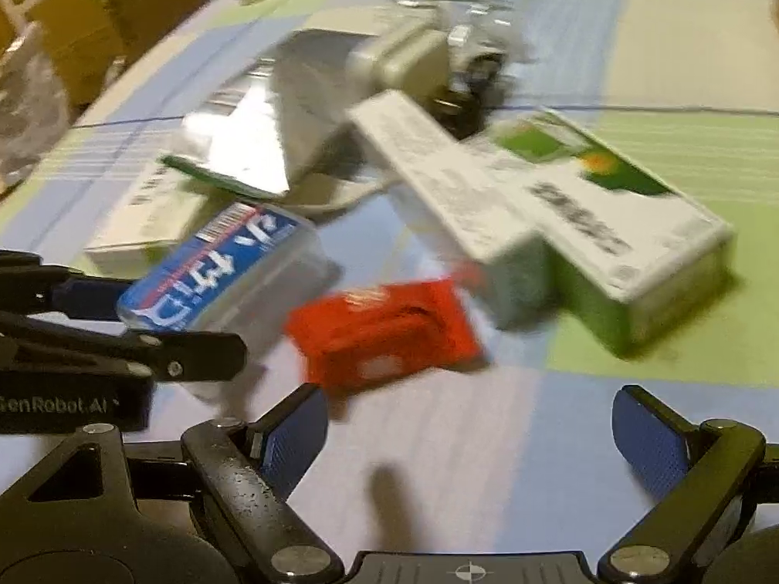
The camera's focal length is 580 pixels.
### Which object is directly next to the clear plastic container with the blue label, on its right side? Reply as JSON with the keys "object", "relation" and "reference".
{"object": "red packet", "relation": "next to", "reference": "clear plastic container with blue label"}

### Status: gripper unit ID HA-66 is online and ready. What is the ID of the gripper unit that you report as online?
The gripper unit's ID is HA-66.

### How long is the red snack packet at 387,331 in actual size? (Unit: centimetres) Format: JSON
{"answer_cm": 6}

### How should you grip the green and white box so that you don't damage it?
Gently by its sides, without crushing it

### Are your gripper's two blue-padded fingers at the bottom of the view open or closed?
Open

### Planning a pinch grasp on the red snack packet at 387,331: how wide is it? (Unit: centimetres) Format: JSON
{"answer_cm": 3}

